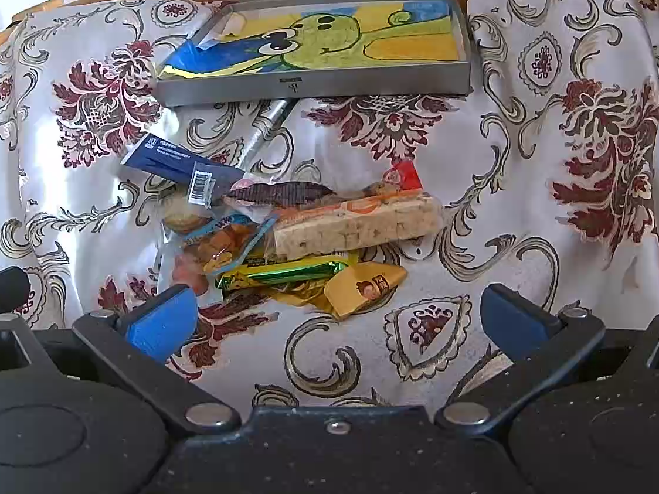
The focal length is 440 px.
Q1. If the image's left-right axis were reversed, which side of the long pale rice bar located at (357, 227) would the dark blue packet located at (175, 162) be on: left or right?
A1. right

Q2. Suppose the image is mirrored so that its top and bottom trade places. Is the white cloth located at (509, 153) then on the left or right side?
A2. right

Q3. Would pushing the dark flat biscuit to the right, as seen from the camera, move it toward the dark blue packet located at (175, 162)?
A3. no

